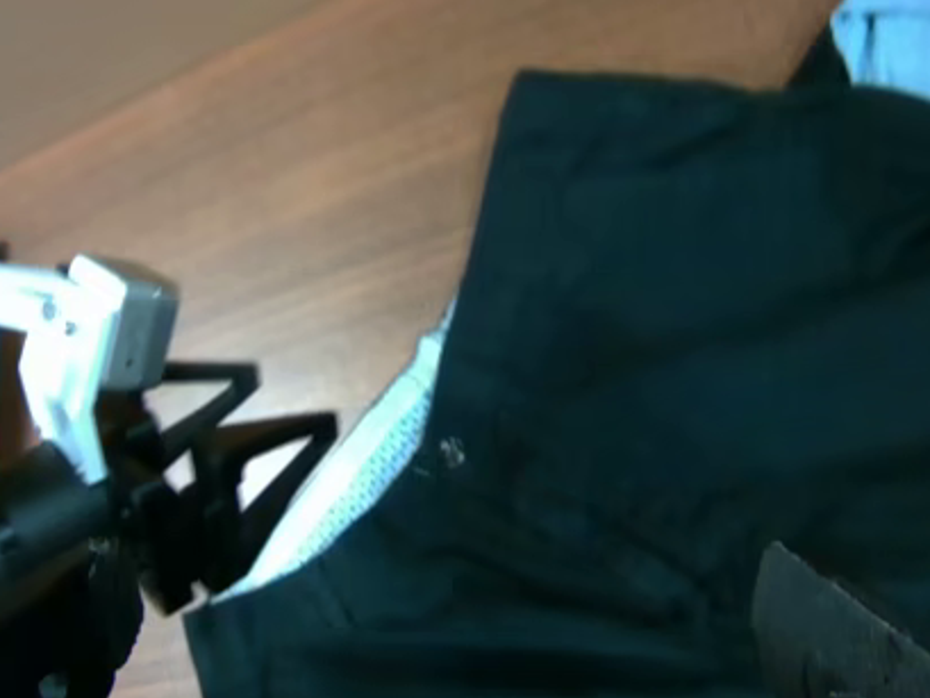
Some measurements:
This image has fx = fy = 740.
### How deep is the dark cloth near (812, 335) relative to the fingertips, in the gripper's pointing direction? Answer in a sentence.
Only counting the approach direction, the dark cloth near (812, 335) is forward of the fingertip plane by 248 mm.

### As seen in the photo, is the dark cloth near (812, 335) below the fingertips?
No.

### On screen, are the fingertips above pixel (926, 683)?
Yes.

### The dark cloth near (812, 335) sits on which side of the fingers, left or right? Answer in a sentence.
Compared with the jaws, the dark cloth near (812, 335) is off to the right.

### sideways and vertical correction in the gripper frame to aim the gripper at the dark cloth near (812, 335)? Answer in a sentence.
The alignment correction needed for the dark cloth near (812, 335) in the gripper frame is 176 mm to the right and 89 mm down.

